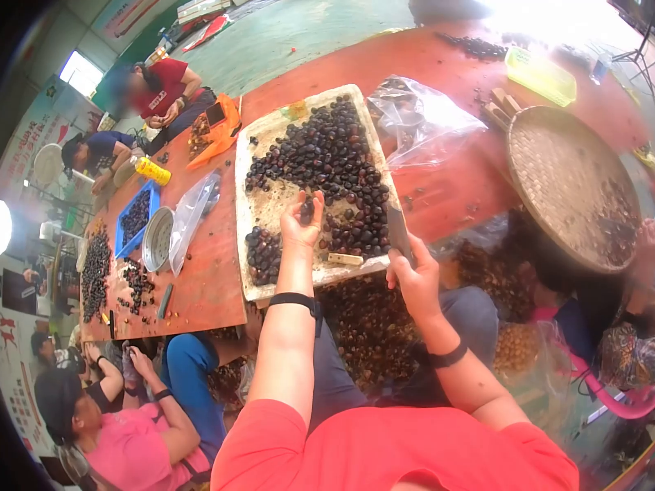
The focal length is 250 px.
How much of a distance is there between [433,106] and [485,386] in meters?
0.61

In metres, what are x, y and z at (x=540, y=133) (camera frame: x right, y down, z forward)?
(0.610, -0.339, 0.484)

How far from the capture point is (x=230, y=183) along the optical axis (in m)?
0.78

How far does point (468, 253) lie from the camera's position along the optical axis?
0.82 meters

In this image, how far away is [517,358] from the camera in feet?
2.04

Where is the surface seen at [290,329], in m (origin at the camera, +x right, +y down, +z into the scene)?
(-0.058, 0.129, 0.370)

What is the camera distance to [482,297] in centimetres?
39.6

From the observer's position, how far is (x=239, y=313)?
0.64 m

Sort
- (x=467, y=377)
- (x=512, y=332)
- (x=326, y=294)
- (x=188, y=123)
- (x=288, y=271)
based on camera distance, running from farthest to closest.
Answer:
(x=188, y=123), (x=326, y=294), (x=512, y=332), (x=288, y=271), (x=467, y=377)

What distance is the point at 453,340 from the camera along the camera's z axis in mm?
331

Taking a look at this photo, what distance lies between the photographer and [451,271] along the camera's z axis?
864mm

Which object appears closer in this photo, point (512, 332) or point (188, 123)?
point (512, 332)

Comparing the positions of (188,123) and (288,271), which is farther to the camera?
(188,123)

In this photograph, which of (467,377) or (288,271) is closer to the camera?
(467,377)

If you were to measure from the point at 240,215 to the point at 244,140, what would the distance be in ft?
0.97

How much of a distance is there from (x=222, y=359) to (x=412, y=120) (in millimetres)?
1334

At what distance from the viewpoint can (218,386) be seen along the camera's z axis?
1140mm

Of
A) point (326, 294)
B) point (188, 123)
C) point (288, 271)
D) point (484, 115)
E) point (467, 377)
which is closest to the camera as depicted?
point (467, 377)

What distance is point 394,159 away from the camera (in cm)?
58.8

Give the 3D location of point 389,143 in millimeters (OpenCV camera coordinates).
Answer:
(166, -287, 646)

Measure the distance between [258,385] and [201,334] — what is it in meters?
1.08

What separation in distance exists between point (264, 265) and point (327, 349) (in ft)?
0.86

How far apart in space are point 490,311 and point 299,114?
77.7 centimetres
